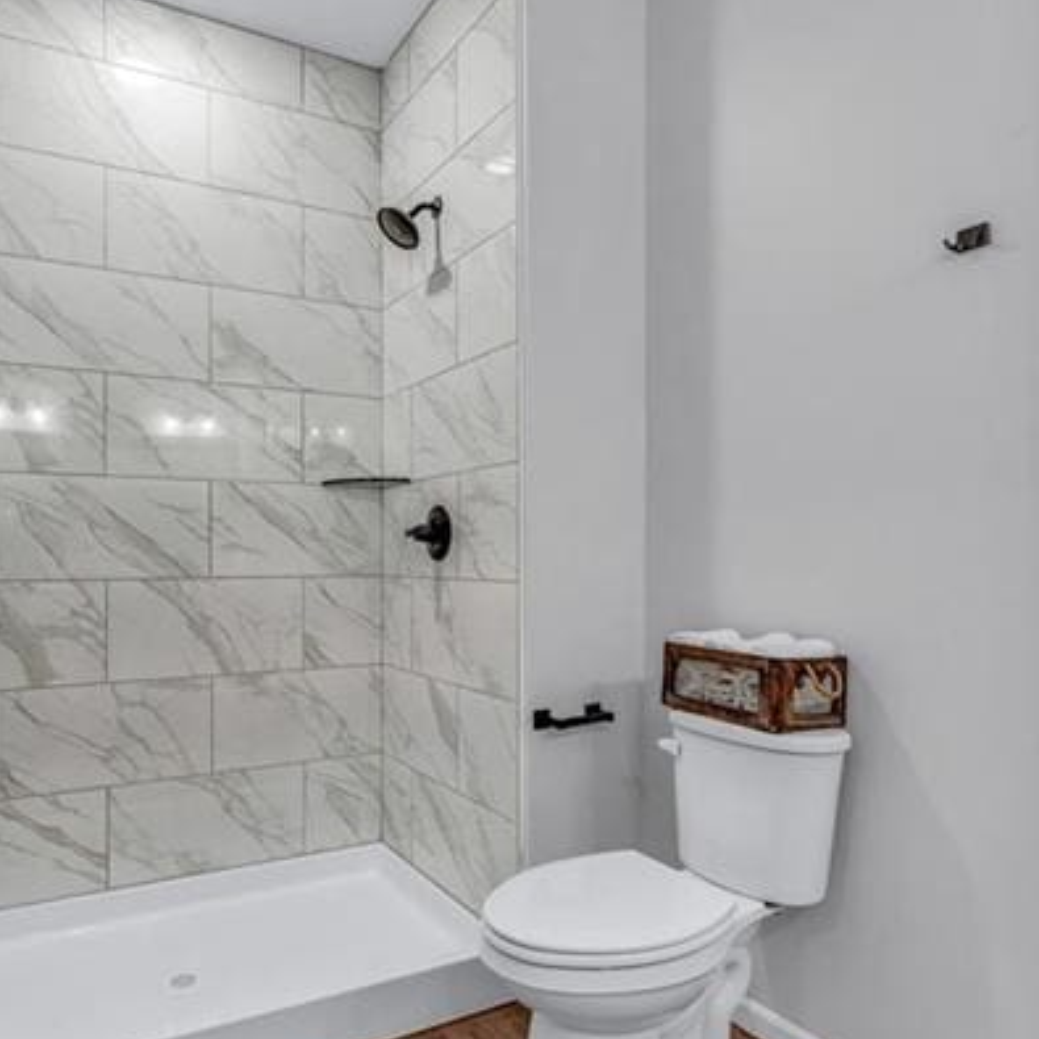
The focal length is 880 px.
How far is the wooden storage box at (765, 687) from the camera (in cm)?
164.2
